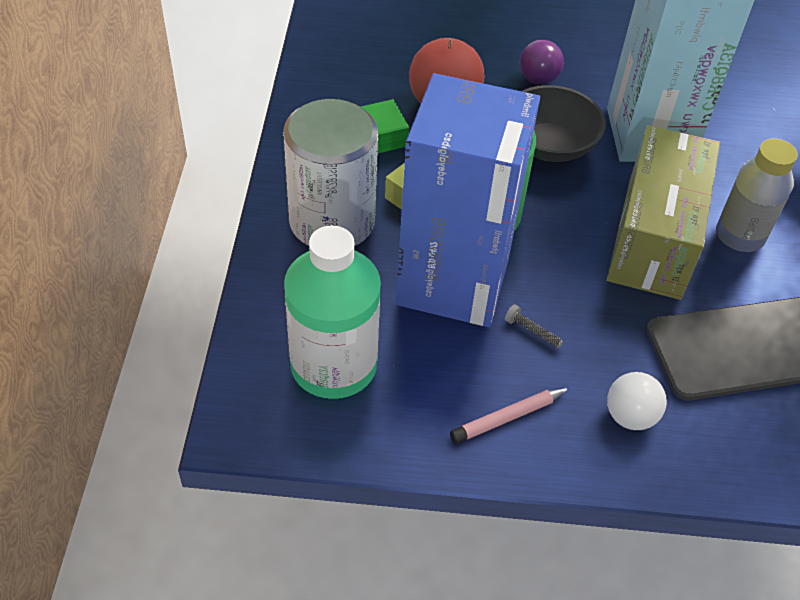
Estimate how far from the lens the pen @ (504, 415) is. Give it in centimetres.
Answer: about 75.2 centimetres
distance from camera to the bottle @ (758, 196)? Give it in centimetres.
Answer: about 82.6 centimetres
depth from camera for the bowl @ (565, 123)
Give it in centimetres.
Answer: about 96.0 centimetres
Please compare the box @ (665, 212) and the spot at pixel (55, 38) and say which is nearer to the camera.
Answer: the box @ (665, 212)
